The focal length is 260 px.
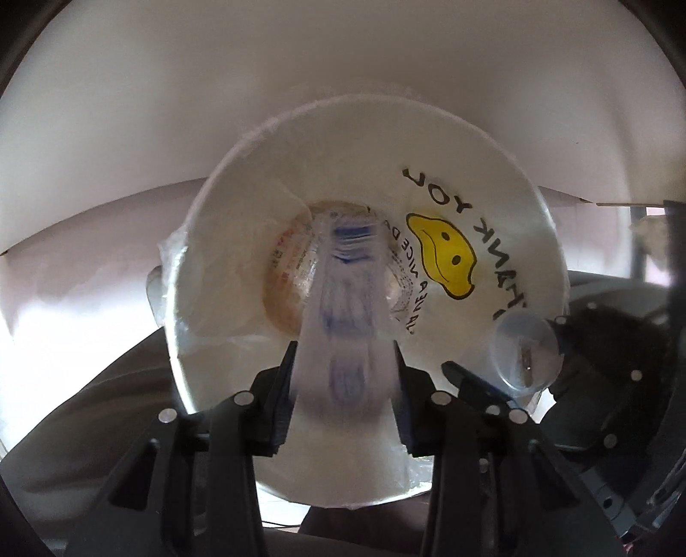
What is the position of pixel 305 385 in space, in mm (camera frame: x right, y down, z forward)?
(-14, 36, 88)

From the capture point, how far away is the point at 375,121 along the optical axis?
11.2cm

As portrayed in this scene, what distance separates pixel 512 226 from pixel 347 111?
0.136 meters

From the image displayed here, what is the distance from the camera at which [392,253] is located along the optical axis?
35.8 cm

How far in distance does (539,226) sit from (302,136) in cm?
15.1

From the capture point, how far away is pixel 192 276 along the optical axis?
0.100 metres

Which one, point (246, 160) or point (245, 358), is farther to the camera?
point (245, 358)

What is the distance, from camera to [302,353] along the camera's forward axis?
0.097m

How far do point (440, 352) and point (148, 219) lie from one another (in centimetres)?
43.9

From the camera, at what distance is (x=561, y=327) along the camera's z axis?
107 mm

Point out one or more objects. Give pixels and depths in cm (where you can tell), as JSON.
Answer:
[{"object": "bag-lined bin", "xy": [505, 239], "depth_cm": 17.3}, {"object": "blurred white-blue wrapper", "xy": [347, 326]}]

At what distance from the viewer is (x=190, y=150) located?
237mm

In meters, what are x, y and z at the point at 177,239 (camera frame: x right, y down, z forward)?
(-0.066, -0.018, 0.086)

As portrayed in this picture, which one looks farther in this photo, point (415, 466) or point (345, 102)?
point (415, 466)

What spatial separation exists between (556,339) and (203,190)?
182mm

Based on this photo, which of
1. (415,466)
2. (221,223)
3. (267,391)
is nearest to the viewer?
(267,391)

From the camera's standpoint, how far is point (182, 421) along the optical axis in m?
0.063

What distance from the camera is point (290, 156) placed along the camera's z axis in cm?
12.1
